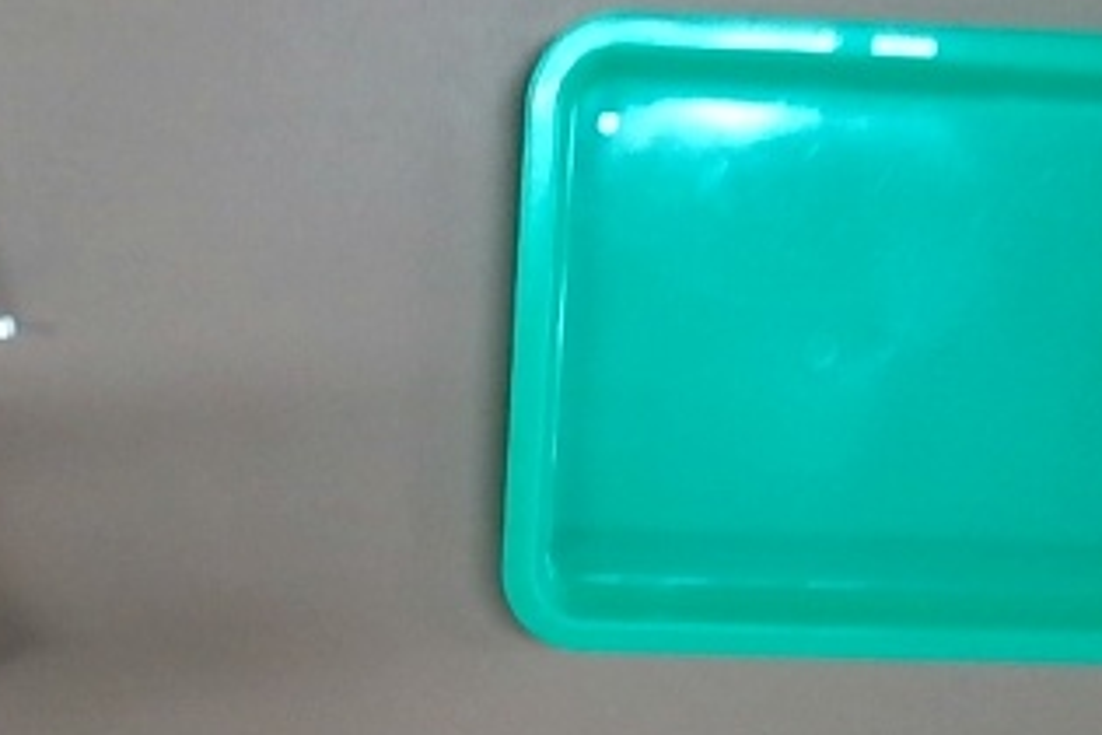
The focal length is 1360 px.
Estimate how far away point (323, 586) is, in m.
0.605
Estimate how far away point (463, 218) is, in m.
0.571
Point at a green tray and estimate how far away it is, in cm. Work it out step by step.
Position in the image: (907, 320)
Opposite edges: (906, 655), (932, 29)
Size in pixels = √((932 - 906)² + (655 - 29)²) = 627 px
True size ≈ 26.0 cm
Depth = focal length · true size / size in pixels = 1360 · 26.0 / 627 = 56.4 cm
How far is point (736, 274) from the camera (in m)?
0.578
